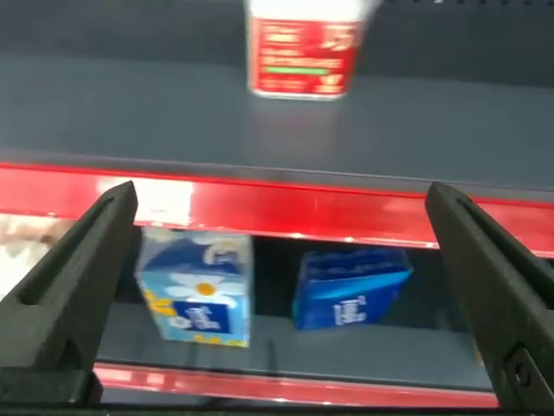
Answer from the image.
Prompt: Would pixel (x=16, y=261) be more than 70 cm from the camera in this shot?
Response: No.

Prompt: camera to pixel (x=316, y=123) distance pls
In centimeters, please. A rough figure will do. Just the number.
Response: 30

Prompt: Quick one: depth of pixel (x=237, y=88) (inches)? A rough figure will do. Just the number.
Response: 13

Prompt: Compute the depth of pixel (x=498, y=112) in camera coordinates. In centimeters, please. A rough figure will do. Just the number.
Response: 32

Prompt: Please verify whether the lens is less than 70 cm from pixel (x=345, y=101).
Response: Yes.

